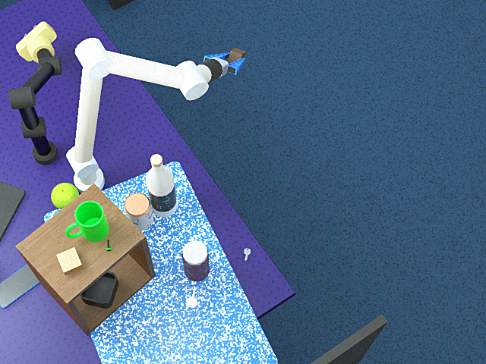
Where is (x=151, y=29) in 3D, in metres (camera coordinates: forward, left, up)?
(3.711, 0.431, 0.718)

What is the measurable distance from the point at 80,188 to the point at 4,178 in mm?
242

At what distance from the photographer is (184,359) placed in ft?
6.995

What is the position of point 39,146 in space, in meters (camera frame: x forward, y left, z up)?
(2.297, 0.593, 0.103)

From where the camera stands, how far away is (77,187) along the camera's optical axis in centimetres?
231.5

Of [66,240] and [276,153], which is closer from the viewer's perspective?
[66,240]

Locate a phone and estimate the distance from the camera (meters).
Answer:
[17, 286], 2.204 meters

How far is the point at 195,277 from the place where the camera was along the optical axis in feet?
7.179

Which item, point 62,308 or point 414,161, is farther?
point 414,161

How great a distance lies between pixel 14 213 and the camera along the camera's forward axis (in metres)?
2.301

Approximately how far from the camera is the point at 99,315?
2.164 metres

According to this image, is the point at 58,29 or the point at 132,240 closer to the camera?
the point at 132,240

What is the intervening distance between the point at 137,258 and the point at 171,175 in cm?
25.5

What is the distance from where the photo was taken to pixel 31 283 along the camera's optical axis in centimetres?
220.8

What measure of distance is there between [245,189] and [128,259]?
1194 mm

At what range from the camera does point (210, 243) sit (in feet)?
7.471

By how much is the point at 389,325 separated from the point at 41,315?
149.3 centimetres

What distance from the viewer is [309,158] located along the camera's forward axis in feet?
11.276

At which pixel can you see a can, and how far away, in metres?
(139, 210), 2.197 metres
